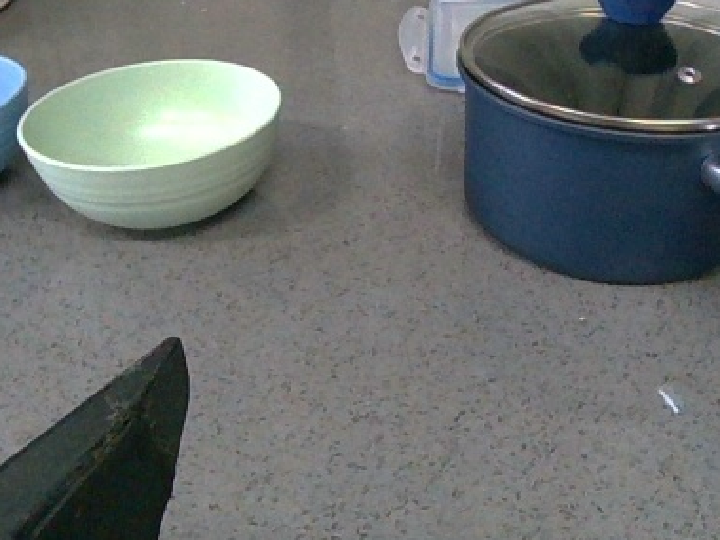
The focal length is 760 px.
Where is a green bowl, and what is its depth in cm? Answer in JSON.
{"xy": [151, 141], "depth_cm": 46.1}
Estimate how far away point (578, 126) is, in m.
0.32
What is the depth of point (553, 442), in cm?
28.2
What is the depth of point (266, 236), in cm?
39.9
